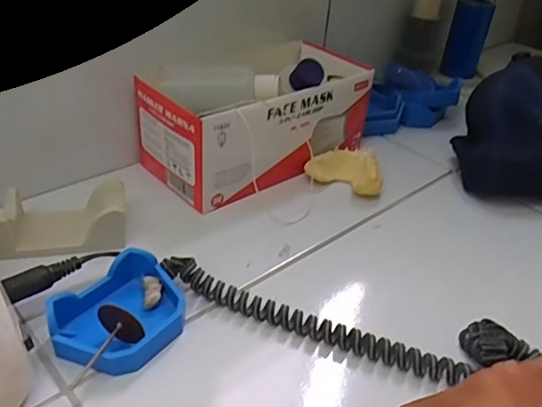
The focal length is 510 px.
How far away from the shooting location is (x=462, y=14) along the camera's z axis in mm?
702

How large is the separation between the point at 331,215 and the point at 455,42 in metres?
0.423

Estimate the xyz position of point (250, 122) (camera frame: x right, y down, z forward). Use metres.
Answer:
(-0.016, -0.063, 0.396)

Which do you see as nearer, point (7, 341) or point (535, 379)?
point (535, 379)

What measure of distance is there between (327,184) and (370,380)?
208mm

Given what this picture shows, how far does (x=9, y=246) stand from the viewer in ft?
1.177

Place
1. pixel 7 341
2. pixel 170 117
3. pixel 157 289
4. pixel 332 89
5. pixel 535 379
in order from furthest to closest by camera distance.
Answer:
pixel 332 89
pixel 170 117
pixel 157 289
pixel 7 341
pixel 535 379

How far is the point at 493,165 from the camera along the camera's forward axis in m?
0.469

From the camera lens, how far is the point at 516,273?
494mm

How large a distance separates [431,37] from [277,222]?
1.304 feet

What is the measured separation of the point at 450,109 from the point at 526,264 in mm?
215

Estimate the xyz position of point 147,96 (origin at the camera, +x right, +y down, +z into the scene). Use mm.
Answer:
(-101, -88, 421)

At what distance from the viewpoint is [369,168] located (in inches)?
18.06

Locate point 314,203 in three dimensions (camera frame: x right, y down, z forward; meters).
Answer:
(0.038, 0.000, 0.449)

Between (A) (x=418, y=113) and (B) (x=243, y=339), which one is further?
(A) (x=418, y=113)

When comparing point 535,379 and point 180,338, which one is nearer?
point 535,379

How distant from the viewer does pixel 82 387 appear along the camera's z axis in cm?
28.6

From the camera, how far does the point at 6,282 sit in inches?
11.83

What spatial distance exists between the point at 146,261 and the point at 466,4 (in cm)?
58.1

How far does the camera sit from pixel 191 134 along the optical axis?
1.287 feet

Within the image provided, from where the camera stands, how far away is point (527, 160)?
0.457m

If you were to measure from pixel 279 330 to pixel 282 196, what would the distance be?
0.147 metres

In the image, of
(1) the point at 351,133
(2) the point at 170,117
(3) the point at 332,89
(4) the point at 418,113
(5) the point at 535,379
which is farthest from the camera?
(4) the point at 418,113
